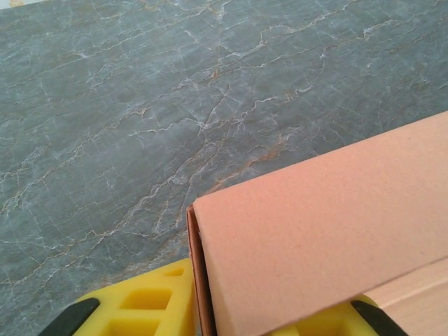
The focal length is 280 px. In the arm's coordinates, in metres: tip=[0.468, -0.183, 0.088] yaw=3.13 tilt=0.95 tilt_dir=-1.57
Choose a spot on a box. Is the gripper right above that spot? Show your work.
Box: at (322, 232)
Spot straight below the gripper: (224, 270)
Gap right in the picture ≈ 0.023 m
Gap up in the picture ≈ 0.003 m
Picture right, in the arm's axes = (cos(yaw), sin(yaw)) = (cos(3.13), sin(3.13)) = (-1.000, 0.012)
Picture up, in the arm's axes = (-sin(yaw), cos(yaw)) = (-0.012, -1.000)
Move = gap right × picture right + gap up × picture up = 0.023 × (-1.000, 0.012) + 0.003 × (-0.012, -1.000) = (-0.023, -0.003) m
New position = tip + move = (0.468, -0.183) + (-0.023, -0.003) = (0.445, -0.186) m
Length of the move = √((-0.023)² + (-0.003)²) = 0.023 m
Lined up (within 0.02 m)? 0.023 ≥ 0.02, so no
